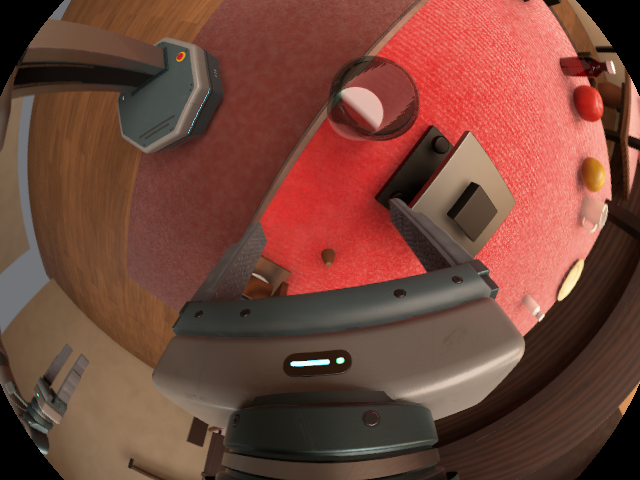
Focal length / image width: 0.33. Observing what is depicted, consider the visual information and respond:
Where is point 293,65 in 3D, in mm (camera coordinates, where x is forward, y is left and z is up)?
(762, 126, 832)

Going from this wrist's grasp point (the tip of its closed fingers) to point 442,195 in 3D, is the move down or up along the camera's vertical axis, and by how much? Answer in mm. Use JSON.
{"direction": "up", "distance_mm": 28}

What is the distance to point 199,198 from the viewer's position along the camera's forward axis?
3.498 ft

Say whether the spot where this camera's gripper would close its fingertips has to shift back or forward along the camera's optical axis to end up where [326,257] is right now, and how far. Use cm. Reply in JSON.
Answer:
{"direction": "forward", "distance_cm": 11.6}

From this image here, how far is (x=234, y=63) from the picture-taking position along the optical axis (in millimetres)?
737

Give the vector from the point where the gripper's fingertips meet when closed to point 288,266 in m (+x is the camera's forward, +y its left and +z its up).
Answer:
(0.147, 0.059, -0.064)

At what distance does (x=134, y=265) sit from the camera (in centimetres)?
130.2

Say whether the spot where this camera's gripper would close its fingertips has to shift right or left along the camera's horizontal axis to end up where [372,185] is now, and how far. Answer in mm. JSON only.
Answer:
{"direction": "right", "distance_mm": 70}

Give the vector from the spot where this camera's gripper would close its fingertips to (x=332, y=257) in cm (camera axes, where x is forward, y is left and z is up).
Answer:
(11.8, -1.3, -4.6)

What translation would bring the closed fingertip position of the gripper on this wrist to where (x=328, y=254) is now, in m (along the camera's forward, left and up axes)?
(0.120, -0.007, -0.041)

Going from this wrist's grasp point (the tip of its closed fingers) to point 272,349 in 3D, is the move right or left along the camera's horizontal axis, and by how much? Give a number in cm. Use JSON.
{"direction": "left", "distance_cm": 2.0}

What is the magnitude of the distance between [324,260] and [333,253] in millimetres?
21

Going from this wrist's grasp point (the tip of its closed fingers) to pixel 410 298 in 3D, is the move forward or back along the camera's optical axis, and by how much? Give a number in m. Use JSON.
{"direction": "back", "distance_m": 0.141}

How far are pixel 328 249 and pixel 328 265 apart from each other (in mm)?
31

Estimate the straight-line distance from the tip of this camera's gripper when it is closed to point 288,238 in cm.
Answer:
13.6

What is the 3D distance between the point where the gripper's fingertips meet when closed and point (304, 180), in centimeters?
10.8

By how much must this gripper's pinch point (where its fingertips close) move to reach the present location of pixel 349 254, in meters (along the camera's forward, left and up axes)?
(0.136, -0.042, -0.042)

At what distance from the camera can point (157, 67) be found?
47.0cm

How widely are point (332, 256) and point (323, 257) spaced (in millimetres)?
14

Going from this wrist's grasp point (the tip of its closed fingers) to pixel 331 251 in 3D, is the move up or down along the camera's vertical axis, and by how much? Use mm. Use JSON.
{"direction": "down", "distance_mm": 37}
